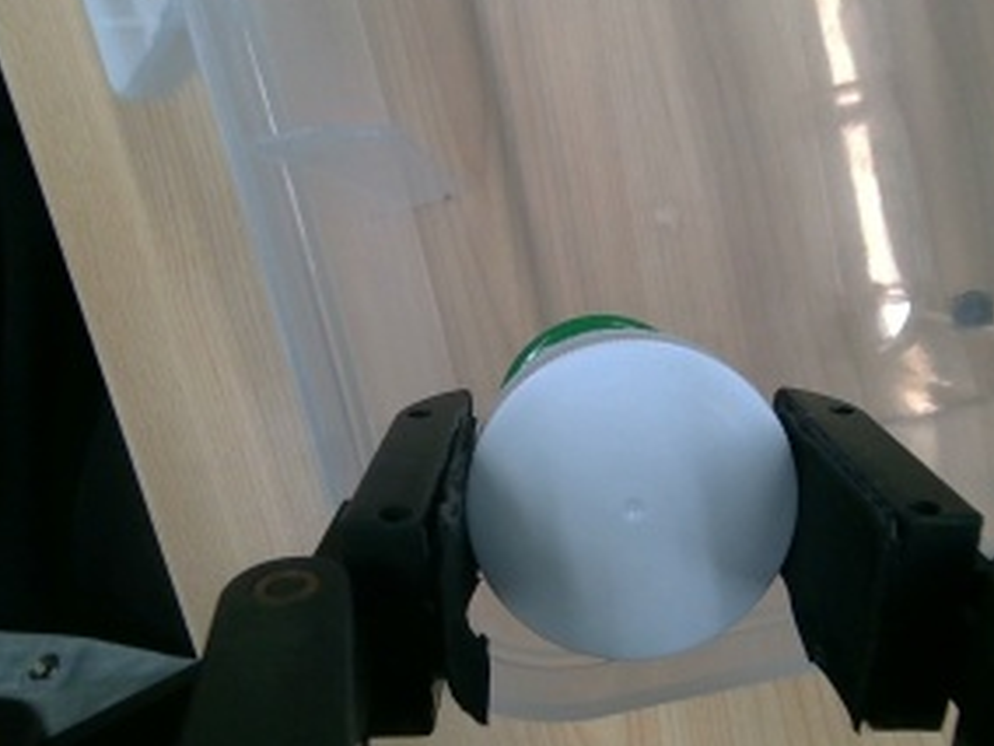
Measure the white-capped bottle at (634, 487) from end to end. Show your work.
Actual size ≈ 3.8 cm
Endpoints: (592, 657), (672, 338)
Apparent size = √((672 - 592)² + (657 - 338)²) = 329 px
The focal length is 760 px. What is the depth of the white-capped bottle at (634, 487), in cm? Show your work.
Depth = focal length · actual size / apparent size = 760 · 3.8 / 329 = 8.8 cm
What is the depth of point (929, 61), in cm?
20.4
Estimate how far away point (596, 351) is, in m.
0.08
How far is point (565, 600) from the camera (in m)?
0.09
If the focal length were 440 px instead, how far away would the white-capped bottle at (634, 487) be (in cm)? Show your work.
Depth = focal length · actual size / apparent size = 440 · 3.8 / 329 = 5.1 cm
